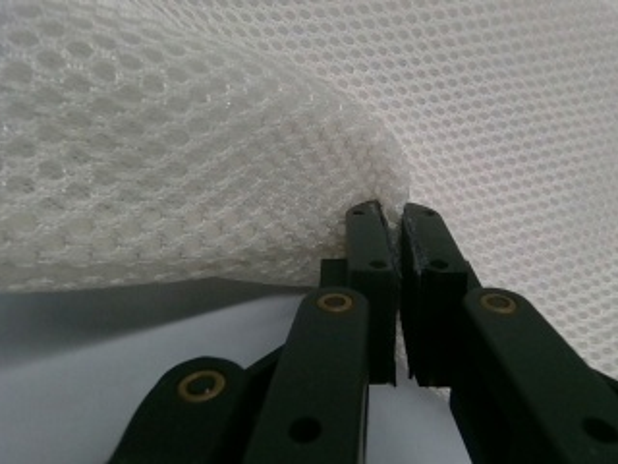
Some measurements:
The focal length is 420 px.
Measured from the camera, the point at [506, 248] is 162 mm away.
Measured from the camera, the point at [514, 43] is 177 mm away.
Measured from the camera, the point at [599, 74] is 185 mm away.
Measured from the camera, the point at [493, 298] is 75 mm away.
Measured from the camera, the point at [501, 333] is 65 mm away.
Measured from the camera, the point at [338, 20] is 161 mm away.
